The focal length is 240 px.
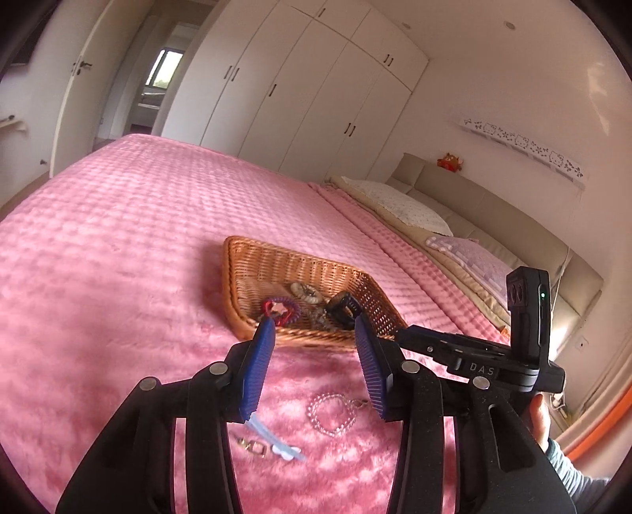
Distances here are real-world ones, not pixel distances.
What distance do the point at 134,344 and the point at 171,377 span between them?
0.177 feet

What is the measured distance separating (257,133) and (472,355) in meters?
2.143

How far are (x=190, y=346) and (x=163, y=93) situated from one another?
193.09 inches

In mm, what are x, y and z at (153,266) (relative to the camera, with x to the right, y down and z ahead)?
(-232, 7, 291)

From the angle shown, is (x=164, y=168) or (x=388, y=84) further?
(x=388, y=84)

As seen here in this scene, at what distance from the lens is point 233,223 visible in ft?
1.724

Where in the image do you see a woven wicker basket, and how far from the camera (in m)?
(230,277), 0.273 m

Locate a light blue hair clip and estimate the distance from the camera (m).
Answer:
(276, 439), 0.182 m

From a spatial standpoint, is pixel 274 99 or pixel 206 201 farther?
pixel 274 99

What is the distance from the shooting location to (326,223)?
900 mm

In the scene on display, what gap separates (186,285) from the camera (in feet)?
0.986

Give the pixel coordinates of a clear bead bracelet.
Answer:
[333, 411]

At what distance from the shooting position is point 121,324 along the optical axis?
19.4 cm

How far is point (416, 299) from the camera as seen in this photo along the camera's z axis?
2.245 ft

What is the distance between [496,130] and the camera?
4.241ft

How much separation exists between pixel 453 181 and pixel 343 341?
68.97 inches

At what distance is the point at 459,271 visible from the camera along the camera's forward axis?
2.959ft

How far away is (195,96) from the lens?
140.8cm

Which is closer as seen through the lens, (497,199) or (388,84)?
(497,199)

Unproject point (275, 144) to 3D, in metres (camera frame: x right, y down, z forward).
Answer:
(-0.355, -1.040, 1.964)
